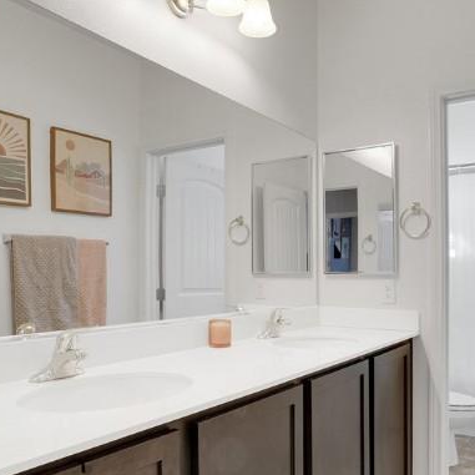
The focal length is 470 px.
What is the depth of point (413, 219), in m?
2.258
